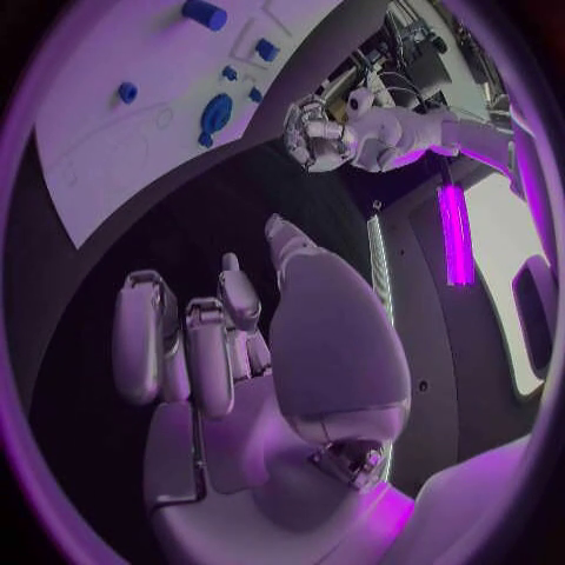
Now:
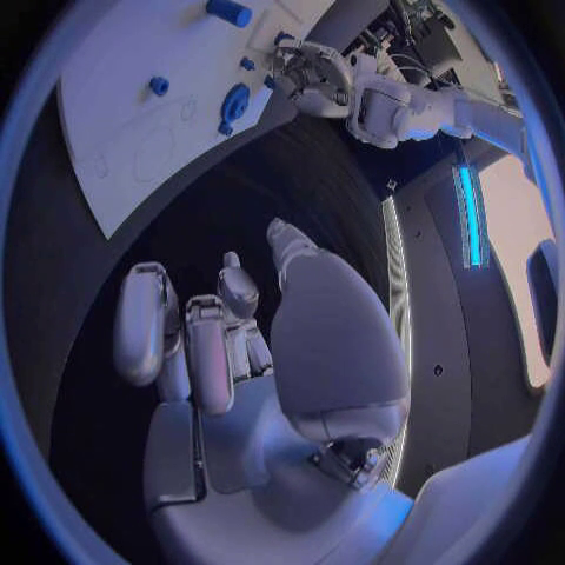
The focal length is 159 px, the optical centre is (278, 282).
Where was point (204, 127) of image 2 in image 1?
[182, 137]
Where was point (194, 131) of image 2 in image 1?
[171, 140]
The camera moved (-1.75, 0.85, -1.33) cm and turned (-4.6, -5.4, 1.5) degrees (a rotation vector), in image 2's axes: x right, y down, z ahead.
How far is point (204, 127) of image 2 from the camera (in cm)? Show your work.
In image 1: (182, 137)
Lens distortion: too large to triangulate
Depth ≈ 19.0 cm
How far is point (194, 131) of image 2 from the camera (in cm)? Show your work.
In image 1: (171, 140)
Lens distortion: too large to triangulate
Depth ≈ 17.8 cm
